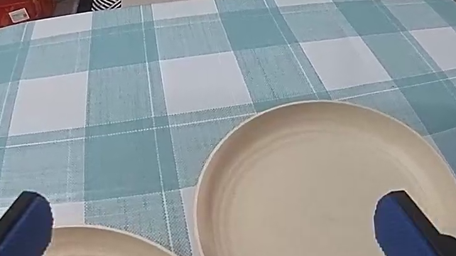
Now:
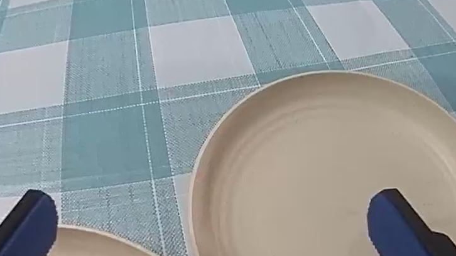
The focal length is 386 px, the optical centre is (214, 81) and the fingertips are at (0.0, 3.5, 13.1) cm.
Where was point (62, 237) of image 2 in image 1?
[81, 236]
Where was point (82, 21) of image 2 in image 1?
[100, 53]
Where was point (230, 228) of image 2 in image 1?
[229, 231]
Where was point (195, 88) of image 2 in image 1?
[200, 115]
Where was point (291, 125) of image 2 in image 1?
[282, 147]
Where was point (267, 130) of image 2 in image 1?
[261, 151]
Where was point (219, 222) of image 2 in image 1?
[219, 226]
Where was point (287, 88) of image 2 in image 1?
[280, 115]
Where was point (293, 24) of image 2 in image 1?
[287, 58]
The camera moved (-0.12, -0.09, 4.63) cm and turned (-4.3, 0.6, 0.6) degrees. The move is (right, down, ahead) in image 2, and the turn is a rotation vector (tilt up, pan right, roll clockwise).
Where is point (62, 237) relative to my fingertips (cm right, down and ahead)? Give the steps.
Same point in image 1: (81, 236)
Lens distortion: large, but it mostly cancels out here
Without the rotation = (81, 236) rotated by (4.3, -0.6, -0.6) degrees = (82, 205)
Parallax in y = 205 - 237 = -32 px
Pixels from centre = 205 - 81 = 124 px
Depth = (focal length × move down - pixels from centre × move ahead) / parallax = (386 × (-0.09) - 124 × 4.63) / (-32) = (-34.74 - 574.12) / (-32) = -608.86 / (-32) = 19.0 cm
Right of the camera ≈ -8.4 cm
Down from the camera ≈ 8.6 cm
From the fingertips = (right, down, depth) - fingertips = (-8.4, 8.6, 19.0) - (0.0, 3.5, 13.1) = (-8.4, 5.1, 5.9) cm
If I closed now, would that point be between the fingertips? no
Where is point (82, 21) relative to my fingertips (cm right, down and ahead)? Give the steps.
Same point in image 1: (100, 53)
Lens distortion: too large to triangulate
Depth ≈ 34.8 cm
Right of the camera ≈ -12.5 cm
Down from the camera ≈ -5.7 cm
From the fingertips = (right, down, depth) - fingertips = (-12.5, -5.7, 34.8) - (0.0, 3.5, 13.1) = (-12.5, -9.2, 21.7) cm
If I closed now, would that point be between the fingertips? no
